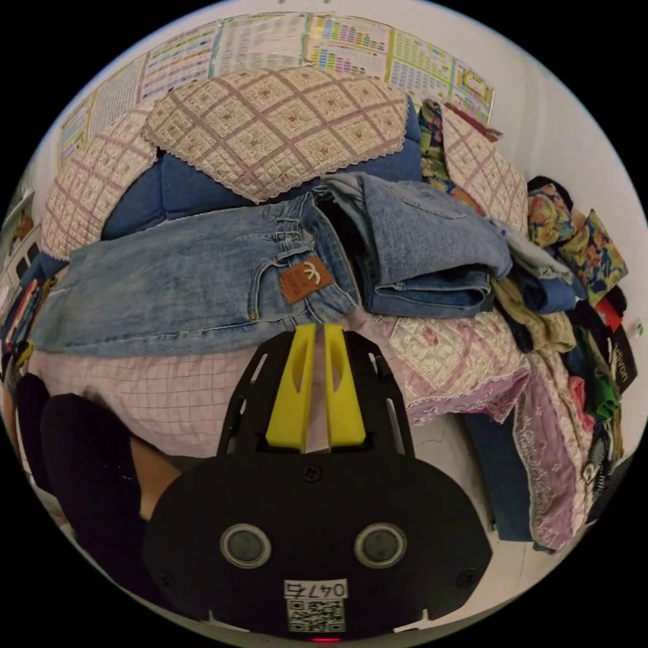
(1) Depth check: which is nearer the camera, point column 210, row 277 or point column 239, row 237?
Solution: point column 210, row 277
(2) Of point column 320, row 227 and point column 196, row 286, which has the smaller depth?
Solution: point column 196, row 286
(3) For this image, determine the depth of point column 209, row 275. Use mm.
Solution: 355 mm
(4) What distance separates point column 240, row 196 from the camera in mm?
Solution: 631 mm
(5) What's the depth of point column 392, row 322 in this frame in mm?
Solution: 391 mm
